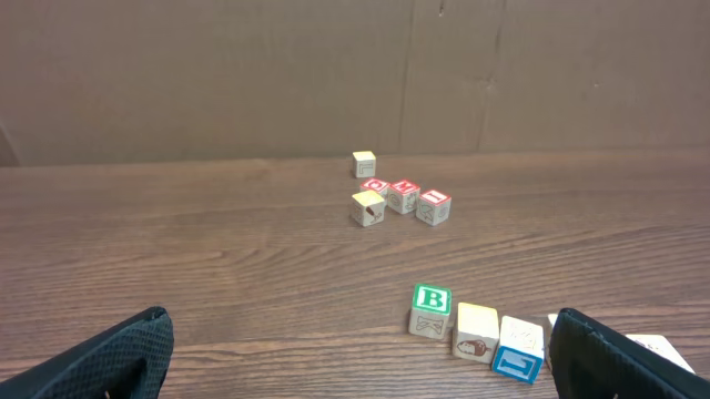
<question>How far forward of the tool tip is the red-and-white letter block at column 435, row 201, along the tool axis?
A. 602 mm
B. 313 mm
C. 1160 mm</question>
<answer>B.</answer>
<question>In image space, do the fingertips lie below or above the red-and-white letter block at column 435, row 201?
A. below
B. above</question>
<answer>A.</answer>
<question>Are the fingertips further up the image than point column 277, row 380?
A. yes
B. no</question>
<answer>A.</answer>
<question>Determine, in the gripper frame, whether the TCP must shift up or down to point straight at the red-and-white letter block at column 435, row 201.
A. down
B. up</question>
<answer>A.</answer>
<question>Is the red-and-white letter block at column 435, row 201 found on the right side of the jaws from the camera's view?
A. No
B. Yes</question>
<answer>B.</answer>
